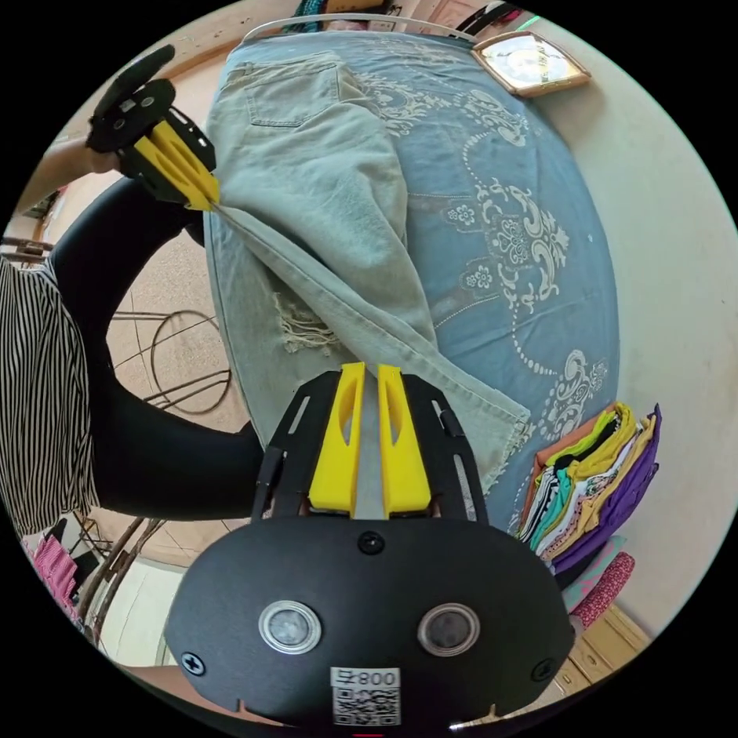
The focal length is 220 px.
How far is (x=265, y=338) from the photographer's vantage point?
28.1 centimetres

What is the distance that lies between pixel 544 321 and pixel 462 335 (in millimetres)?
222

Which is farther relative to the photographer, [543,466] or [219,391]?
[219,391]

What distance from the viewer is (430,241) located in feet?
1.02

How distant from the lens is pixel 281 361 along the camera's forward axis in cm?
28.9

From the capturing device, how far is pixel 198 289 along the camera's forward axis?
74.8 cm

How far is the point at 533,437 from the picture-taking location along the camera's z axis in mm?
417

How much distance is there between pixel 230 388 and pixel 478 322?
95.6 cm

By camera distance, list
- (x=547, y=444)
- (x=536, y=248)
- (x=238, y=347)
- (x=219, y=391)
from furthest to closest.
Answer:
(x=219, y=391) → (x=547, y=444) → (x=536, y=248) → (x=238, y=347)

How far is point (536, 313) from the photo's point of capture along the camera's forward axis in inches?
14.37

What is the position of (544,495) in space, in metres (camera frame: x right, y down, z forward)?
(0.438, 0.312, 0.388)

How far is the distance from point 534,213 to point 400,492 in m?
0.58

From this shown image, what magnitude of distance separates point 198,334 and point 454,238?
3.273 ft

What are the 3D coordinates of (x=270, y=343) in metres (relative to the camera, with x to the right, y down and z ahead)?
(-0.135, -0.035, 0.283)

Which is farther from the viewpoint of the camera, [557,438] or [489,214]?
[557,438]

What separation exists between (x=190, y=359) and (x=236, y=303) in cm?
81.1

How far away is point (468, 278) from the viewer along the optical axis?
330 millimetres

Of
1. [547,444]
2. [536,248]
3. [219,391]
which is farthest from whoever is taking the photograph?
[219,391]

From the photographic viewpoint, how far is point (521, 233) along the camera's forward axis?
0.34 m

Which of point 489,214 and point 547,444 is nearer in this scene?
point 489,214

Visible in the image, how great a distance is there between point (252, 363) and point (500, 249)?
0.46m

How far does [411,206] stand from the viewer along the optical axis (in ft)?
0.97

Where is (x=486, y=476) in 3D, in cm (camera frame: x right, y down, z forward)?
(25.3, 23.0, 40.1)
